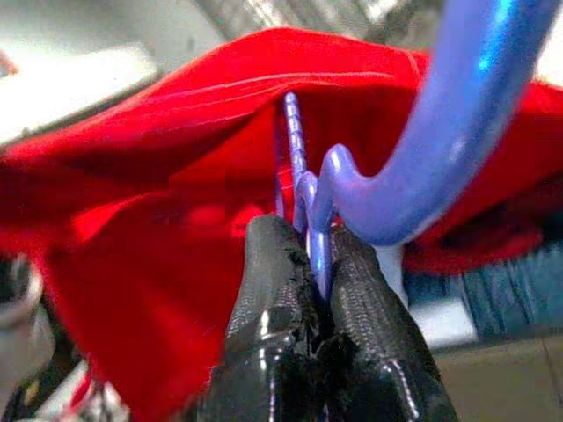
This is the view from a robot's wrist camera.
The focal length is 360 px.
nearest pick (pixel [69, 256], pixel [373, 269]) ... pixel [373, 269]
pixel [257, 320] z-depth (centimetres) ... 6
pixel [78, 271] vs pixel [288, 241] closest ... pixel [288, 241]
depth at pixel [261, 322] (centimetres) ... 6
